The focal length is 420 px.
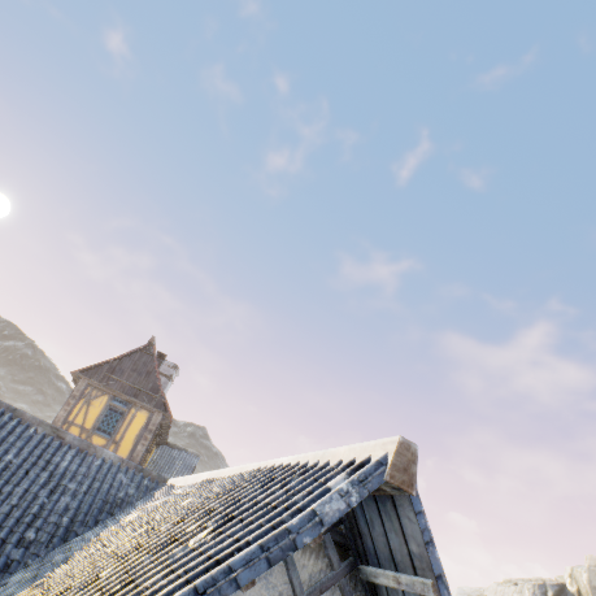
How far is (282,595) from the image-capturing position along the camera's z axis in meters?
2.81

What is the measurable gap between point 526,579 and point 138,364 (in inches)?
1629

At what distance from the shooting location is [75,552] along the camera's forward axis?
4958 mm

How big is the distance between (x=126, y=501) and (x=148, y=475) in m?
0.85

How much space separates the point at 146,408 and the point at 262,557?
17927 mm

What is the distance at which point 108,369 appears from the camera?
1865cm

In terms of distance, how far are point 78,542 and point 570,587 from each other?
4163cm

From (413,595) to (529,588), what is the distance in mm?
41023

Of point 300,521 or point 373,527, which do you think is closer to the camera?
point 300,521

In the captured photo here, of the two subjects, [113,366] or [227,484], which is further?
[113,366]

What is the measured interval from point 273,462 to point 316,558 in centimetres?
137

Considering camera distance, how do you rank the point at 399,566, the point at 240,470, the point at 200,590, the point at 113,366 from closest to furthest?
the point at 200,590 → the point at 399,566 → the point at 240,470 → the point at 113,366

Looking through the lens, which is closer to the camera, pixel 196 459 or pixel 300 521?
pixel 300 521

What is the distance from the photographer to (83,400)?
17526 mm

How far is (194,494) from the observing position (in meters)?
5.11

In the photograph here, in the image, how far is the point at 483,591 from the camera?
40.7m

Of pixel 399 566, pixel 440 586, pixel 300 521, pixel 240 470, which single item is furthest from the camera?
pixel 240 470

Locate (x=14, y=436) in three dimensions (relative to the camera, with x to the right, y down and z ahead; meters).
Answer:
(-5.61, 2.78, 7.52)

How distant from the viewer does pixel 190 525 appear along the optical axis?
3.28m

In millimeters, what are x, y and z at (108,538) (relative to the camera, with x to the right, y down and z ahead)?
(-2440, 3107, 4885)

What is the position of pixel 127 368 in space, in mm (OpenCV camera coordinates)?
(-8198, 3473, 18982)

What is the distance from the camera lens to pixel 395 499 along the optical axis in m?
2.77

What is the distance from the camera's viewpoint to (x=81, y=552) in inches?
190
